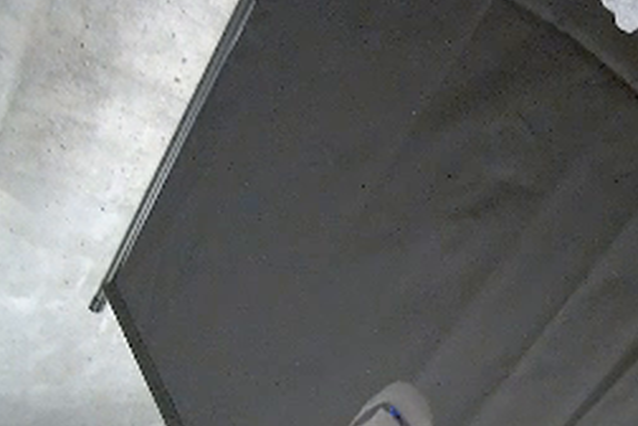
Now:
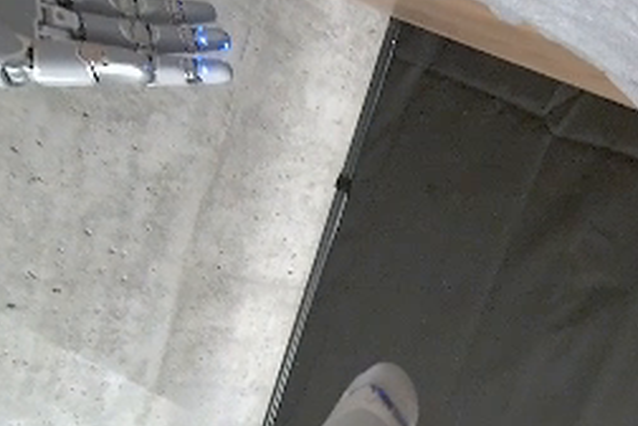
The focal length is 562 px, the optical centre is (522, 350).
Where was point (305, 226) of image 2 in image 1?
[201, 28]
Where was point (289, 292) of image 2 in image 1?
[174, 104]
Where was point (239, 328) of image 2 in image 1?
[103, 128]
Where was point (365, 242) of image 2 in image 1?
[267, 64]
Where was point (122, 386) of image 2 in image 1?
out of view
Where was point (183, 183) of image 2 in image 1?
out of view
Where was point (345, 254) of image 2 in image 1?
[242, 73]
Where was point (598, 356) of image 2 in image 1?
[494, 257]
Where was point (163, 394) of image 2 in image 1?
out of view
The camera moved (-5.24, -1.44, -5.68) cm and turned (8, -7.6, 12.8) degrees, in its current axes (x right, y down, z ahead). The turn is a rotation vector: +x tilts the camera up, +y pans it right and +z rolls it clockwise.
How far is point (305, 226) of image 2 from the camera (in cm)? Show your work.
Same point in image 1: (201, 28)
Lens distortion: small, but non-square pixels can throw off triangulation
Estimated depth ≈ 110.7 cm
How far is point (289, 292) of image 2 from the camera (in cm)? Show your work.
Same point in image 1: (174, 104)
Lens distortion: small, but non-square pixels can throw off triangulation
Estimated depth ≈ 116.1 cm
